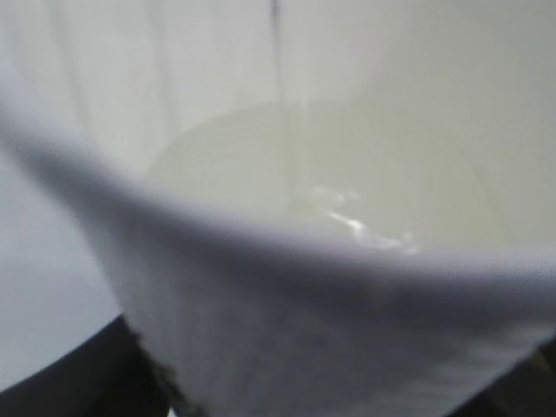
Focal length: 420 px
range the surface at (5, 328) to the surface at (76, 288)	6 centimeters.
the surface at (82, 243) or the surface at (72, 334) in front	The surface at (72, 334).
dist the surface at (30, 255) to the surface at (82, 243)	4 centimeters.
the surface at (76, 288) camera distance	35 centimeters.
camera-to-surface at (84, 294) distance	35 centimeters.
